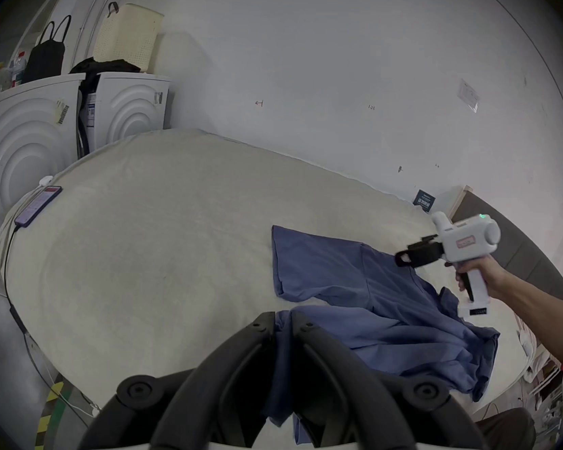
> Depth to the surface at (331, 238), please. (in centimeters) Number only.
40.7
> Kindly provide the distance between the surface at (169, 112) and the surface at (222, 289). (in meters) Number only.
1.433
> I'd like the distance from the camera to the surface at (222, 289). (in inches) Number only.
9.7
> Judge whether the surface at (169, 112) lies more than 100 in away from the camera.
no
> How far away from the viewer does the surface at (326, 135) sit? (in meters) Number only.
1.076
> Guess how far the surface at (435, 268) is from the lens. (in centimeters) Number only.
45.3
